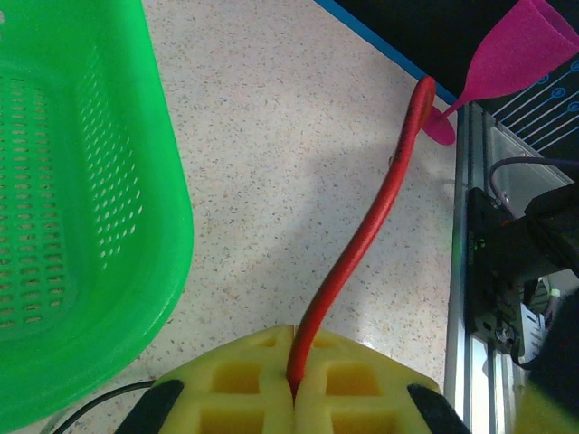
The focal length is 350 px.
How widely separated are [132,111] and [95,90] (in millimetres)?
68

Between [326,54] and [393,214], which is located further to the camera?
[326,54]

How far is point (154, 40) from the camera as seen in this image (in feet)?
1.042

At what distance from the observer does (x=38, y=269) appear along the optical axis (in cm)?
19.3

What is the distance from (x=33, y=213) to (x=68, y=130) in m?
0.064

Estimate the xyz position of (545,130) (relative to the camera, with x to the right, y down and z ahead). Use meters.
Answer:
(0.432, -0.145, 0.587)

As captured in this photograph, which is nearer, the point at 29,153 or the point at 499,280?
the point at 29,153

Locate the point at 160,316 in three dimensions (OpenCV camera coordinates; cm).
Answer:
(-4.6, 3.6, 12.6)

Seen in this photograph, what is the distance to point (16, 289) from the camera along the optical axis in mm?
184

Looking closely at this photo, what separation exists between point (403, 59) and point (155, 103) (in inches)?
19.64

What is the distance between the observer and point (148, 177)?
15.2 cm

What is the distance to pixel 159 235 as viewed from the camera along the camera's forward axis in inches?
5.54

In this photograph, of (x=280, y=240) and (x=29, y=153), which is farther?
(x=280, y=240)

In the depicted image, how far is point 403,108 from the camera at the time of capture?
471mm

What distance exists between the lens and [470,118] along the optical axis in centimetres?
55.8

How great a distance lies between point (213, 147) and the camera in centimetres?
29.3

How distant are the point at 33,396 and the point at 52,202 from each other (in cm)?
14.5
